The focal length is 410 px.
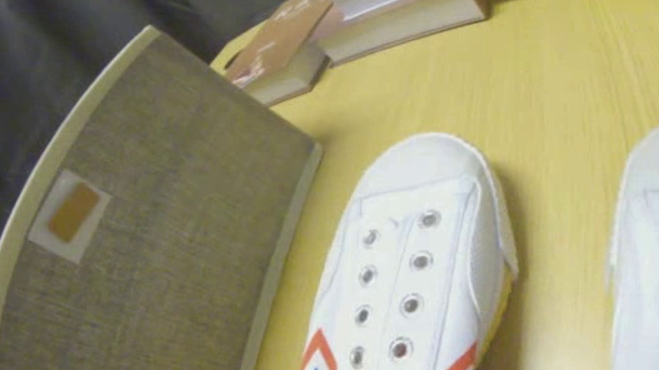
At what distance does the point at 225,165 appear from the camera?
265 mm

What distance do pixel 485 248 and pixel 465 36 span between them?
0.799 ft

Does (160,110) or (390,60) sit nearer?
(160,110)

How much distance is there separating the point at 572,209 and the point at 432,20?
0.23m

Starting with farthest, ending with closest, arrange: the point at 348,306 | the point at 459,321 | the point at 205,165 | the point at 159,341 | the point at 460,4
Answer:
the point at 460,4 > the point at 205,165 > the point at 159,341 > the point at 348,306 > the point at 459,321

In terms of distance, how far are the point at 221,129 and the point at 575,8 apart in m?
0.27

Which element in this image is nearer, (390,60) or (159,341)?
(159,341)

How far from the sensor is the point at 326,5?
1.494 ft

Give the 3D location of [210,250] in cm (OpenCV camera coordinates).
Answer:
(-7.6, 4.3, 24.8)

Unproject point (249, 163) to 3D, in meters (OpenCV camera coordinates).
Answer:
(-0.056, -0.018, 0.281)

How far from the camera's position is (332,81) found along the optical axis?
0.39m

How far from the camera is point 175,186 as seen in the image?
23.5 centimetres

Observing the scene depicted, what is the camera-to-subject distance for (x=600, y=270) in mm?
147

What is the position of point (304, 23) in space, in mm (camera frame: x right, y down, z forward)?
(-41, -222, 458)

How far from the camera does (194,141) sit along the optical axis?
24.7cm

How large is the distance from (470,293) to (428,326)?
0.064 ft

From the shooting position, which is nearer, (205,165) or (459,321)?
(459,321)

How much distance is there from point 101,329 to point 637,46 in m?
0.37

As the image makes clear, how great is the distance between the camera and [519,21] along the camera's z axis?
277 mm

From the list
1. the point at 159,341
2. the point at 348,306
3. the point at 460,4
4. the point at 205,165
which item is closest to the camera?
the point at 348,306

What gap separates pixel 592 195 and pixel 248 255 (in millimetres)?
213

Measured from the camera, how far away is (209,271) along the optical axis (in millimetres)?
245

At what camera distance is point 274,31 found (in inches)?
20.45
